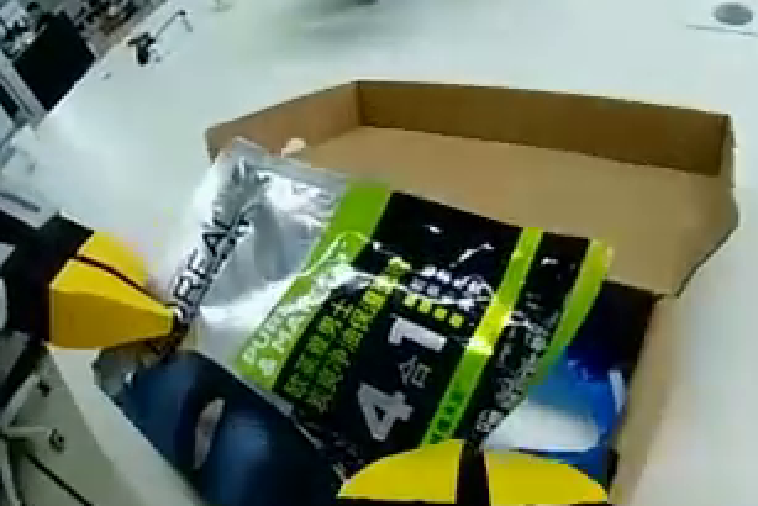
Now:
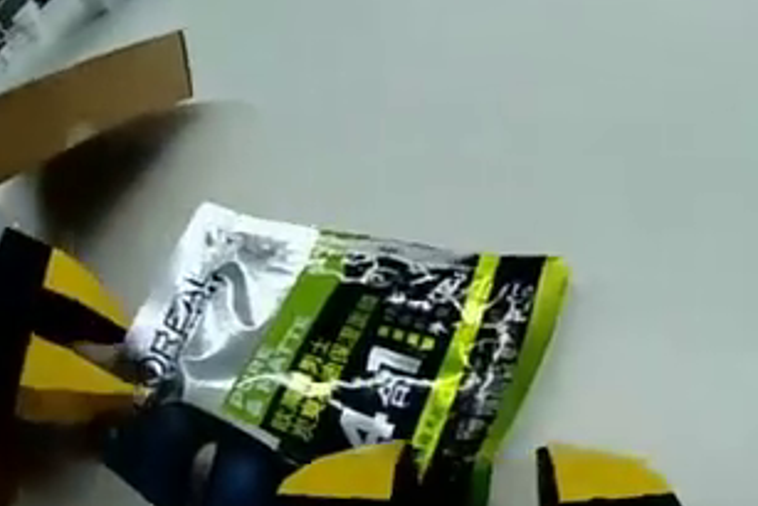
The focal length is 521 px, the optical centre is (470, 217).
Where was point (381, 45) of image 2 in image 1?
out of view
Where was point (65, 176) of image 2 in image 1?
hidden
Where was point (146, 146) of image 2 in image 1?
hidden
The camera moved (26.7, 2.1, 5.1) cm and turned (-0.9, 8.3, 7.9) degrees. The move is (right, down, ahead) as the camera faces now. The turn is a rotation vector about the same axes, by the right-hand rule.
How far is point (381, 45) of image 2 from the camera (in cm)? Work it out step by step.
Match in image 1: out of view, so can't triangulate
Estimated depth: about 25.7 cm
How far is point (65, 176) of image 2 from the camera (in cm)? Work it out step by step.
Match in image 1: hidden, so can't triangulate
Estimated depth: about 30.4 cm
